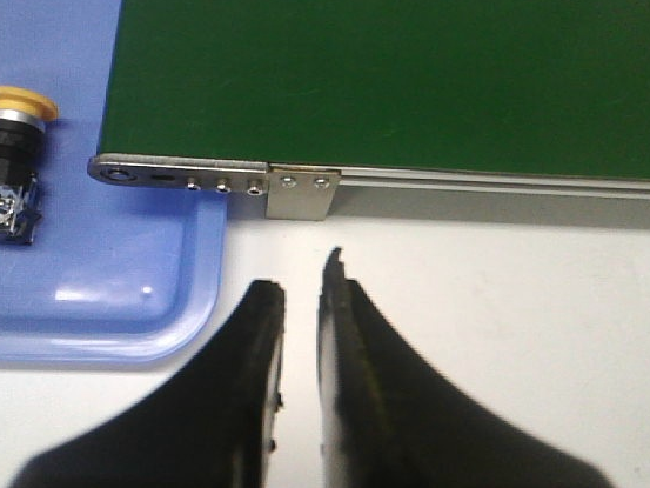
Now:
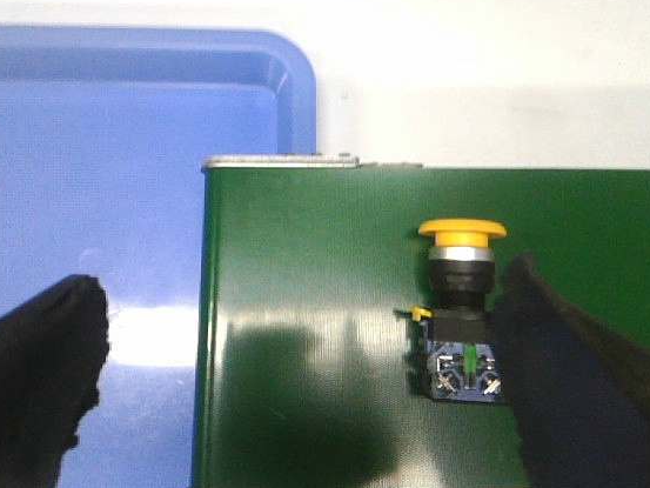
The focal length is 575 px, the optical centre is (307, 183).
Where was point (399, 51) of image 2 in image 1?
out of view
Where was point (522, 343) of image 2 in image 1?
on the gripper
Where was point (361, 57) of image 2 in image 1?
out of view
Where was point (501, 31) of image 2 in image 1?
out of view
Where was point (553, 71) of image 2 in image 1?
out of view
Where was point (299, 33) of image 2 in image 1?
out of view
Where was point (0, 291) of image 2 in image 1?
out of view
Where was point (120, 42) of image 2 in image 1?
out of view
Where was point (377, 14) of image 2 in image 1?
out of view
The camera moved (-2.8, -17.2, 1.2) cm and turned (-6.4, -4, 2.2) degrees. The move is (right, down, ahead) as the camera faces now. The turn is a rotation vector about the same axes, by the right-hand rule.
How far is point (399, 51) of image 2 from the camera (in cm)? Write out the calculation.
In image 1: out of view, so can't triangulate
Depth by eye ≈ 37.5 cm
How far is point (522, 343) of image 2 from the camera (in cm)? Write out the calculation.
In image 1: it moves with the camera, so can't triangulate
Depth by eye ≈ 10.2 cm
